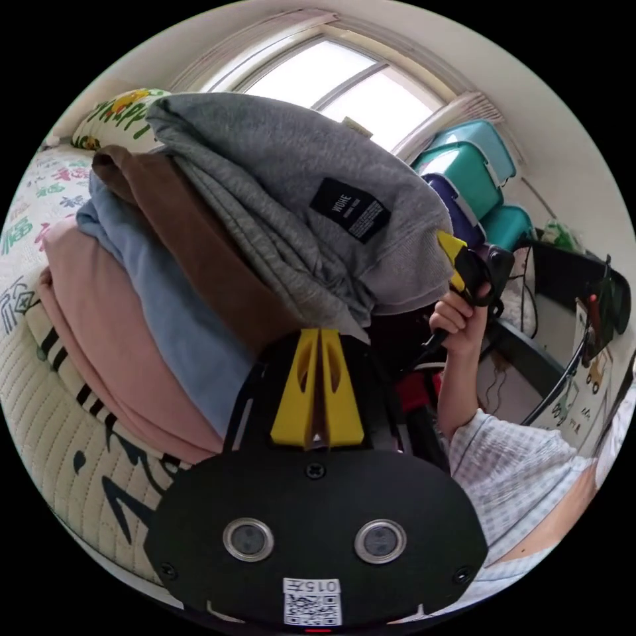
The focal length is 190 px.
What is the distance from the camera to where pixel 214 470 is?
42 mm

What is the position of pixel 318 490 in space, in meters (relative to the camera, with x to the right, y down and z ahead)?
(-0.001, 0.047, 0.040)

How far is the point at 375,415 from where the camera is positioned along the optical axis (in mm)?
68

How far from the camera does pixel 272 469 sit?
0.045 meters

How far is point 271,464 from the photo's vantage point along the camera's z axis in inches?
1.81

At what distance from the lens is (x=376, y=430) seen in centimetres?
6.2

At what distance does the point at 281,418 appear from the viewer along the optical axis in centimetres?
6.6

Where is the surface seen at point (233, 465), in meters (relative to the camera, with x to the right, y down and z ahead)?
(-0.028, 0.044, 0.044)

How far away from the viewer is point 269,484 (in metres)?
0.041

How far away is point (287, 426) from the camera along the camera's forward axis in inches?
2.51

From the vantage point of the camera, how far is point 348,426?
0.211ft

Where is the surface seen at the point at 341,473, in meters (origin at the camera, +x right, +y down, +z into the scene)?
(0.006, 0.044, 0.044)
